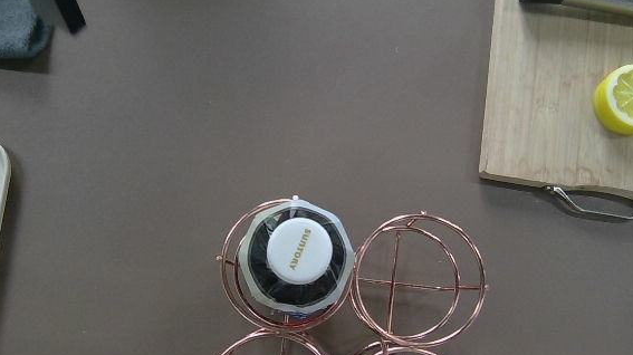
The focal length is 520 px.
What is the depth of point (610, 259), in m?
0.47
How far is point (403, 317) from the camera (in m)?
0.46
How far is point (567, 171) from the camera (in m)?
0.47
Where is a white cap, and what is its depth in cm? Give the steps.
Pixel: (299, 250)
Edges: (299, 218), (299, 284)
Size in pixels = 284 − 218 = 66 px
Physical size ≈ 3.5 cm
Depth = focal length × physical size ÷ size in pixels = 520 × 3.5 ÷ 66 = 27.6 cm
